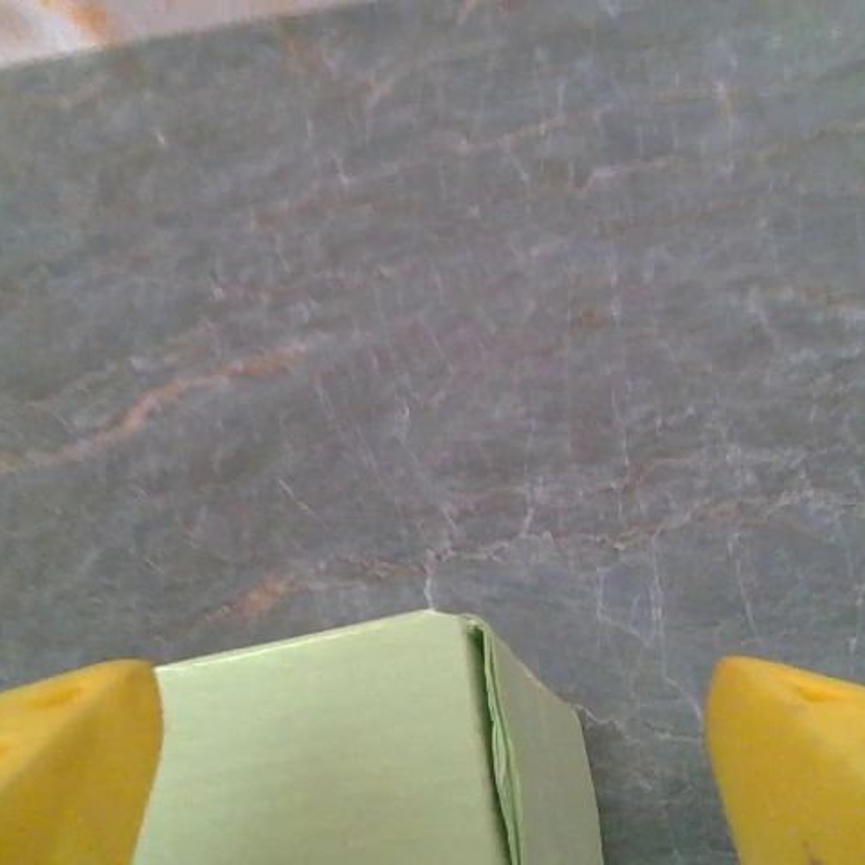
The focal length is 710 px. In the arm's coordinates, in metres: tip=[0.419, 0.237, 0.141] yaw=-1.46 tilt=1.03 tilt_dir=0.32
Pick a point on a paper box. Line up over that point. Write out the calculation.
Paper box: at (334, 748)
Going straight down, the gripper lands at: (467, 710)
Error right in the image ≈ -0.022 m
Error up in the image ≈ -0.005 m
Image right, in the arm's axes = (cos(yaw), sin(yaw)) = (cos(-1.46), sin(-1.46)) = (0.111, -0.994)
Image up, in the arm's axes = (-sin(yaw), cos(yaw)) = (0.994, 0.111)
Move = error right × image right + error up × image up = -0.022 × (0.111, -0.994) + (-0.005) × (0.994, 0.111) = (-0.007, 0.021) m
Target = tip + move = (0.419, 0.237) + (-0.007, 0.021) = (0.412, 0.258) m
Length of the move = √((-0.007)² + 0.021²) = 0.022 m
Already lined up (within 0.02 m)? 0.022 ≥ 0.02, so no
